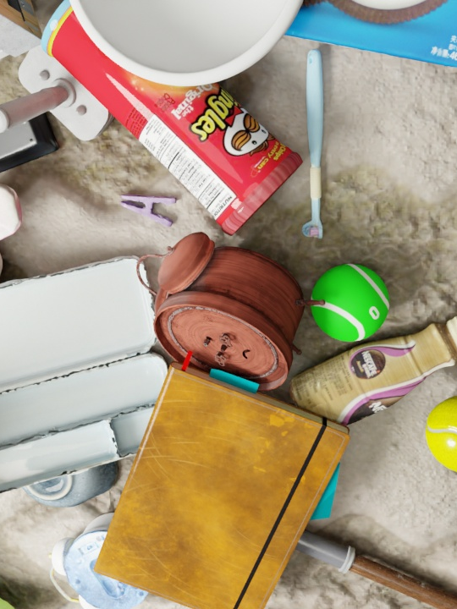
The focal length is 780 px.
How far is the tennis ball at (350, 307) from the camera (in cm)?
65.3
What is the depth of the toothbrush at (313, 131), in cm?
64.8
